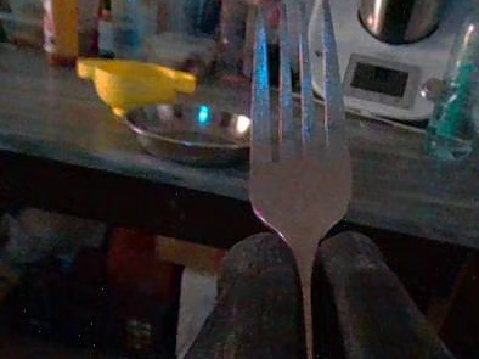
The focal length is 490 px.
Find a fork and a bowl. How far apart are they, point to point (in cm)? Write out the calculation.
Fork: at (300, 169), depth: about 11.2 cm
Bowl: at (124, 84), depth: about 56.5 cm
Offset in the image plane: about 23.1 cm
Depth offset = 56.5 - 11.2 = 45.3 cm
Straight-line distance = sqrt(offset in the image plane^2 + depth offset^2) = sqrt(23.1^2 + 45.3^2) = 50.8 cm
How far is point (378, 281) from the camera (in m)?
0.07
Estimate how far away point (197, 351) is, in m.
0.07
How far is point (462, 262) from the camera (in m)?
0.48
